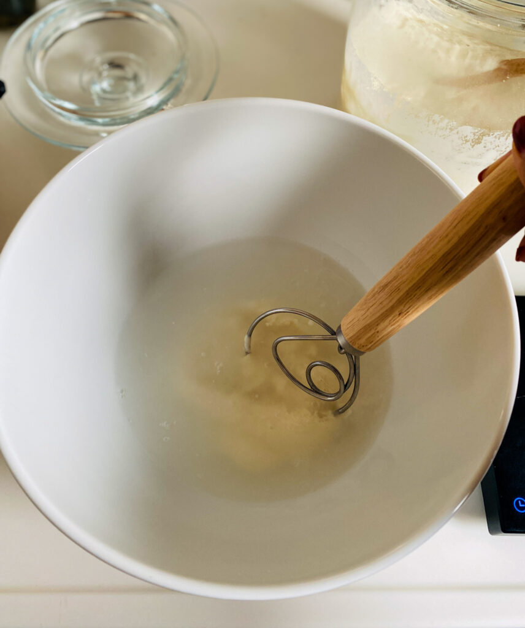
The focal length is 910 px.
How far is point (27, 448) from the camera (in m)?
0.421
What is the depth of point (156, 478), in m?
0.481
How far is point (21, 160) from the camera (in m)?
0.568
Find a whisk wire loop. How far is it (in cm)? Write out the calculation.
Position in the image: (316, 363)
Edges: (259, 315), (356, 395)
Apparent span = √((356 − 259)² + (395 − 315)²) = 126 px
Physical span ≈ 7.0 cm
Depth = focal length × physical span ÷ apparent span = 910 × 7.0 ÷ 126 = 50.6 cm
